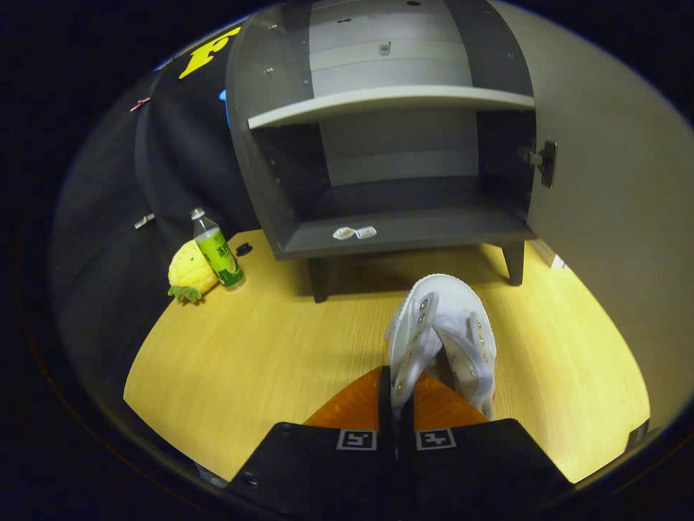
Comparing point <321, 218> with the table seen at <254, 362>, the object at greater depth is point <321, 218>.
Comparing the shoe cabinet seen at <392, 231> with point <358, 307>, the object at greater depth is point <358, 307>.
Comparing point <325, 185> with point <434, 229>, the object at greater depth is point <325, 185>.
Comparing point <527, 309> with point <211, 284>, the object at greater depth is point <211, 284>.
